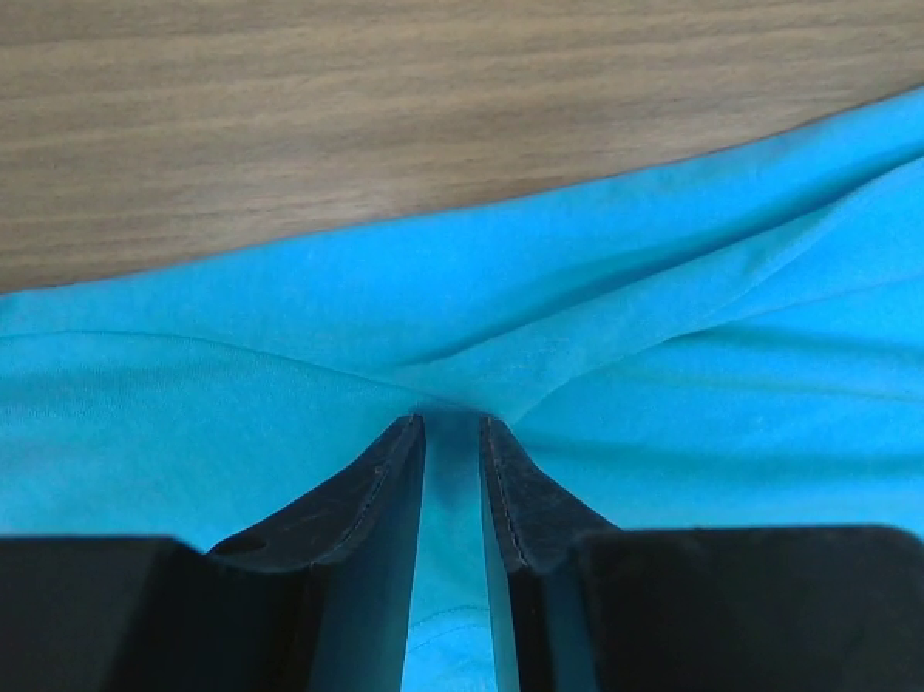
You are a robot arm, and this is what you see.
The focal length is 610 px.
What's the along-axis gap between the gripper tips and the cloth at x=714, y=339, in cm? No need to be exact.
3 cm more.

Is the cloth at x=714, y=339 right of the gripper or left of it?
Right!

